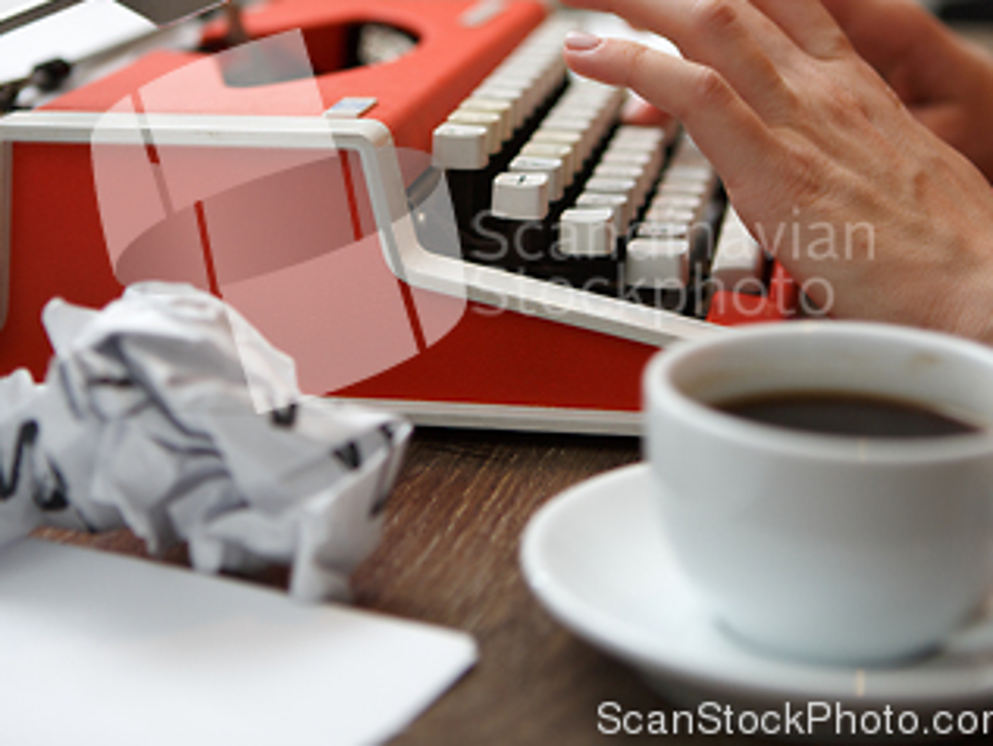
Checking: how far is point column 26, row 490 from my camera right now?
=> 20.8in
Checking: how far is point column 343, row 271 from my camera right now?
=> 23.8in
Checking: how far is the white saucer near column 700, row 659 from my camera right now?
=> 17.9in
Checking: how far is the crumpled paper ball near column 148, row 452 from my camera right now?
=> 20.1in
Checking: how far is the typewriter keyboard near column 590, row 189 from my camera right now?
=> 25.8in
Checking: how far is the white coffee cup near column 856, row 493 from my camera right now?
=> 17.3in
